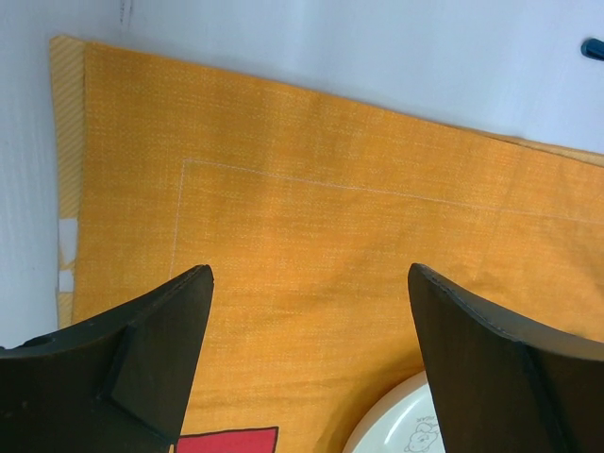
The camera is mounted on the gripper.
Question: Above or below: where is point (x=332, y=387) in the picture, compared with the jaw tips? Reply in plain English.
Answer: Point (x=332, y=387) appears below the jaw tips in the picture.

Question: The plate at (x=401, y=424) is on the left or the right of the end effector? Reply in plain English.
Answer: In this image, the plate at (x=401, y=424) sits on the gripper's right.

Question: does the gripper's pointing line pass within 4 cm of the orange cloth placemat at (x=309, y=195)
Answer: yes

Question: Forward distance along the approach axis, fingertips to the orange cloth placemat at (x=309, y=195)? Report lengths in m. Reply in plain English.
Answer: The remaining forward travel before the fingers are even with the orange cloth placemat at (x=309, y=195) is 0.074 m.

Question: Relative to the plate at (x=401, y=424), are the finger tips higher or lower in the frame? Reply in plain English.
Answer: The finger tips are higher in the frame.

